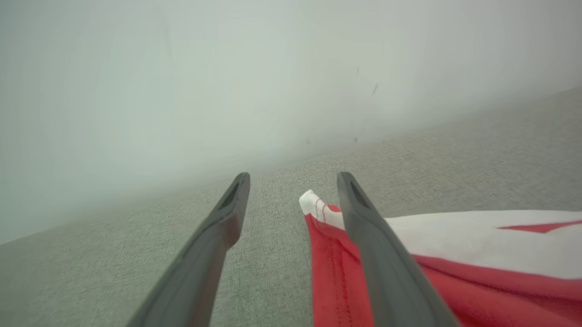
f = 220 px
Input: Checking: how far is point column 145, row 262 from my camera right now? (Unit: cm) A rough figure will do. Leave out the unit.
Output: 16
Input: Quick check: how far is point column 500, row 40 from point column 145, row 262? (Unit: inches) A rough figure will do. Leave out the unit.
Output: 22
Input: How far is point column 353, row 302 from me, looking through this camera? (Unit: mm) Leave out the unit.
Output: 120
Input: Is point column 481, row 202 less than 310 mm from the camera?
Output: Yes
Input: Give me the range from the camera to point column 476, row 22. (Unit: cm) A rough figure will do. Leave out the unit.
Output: 31
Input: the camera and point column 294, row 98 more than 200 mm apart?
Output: Yes
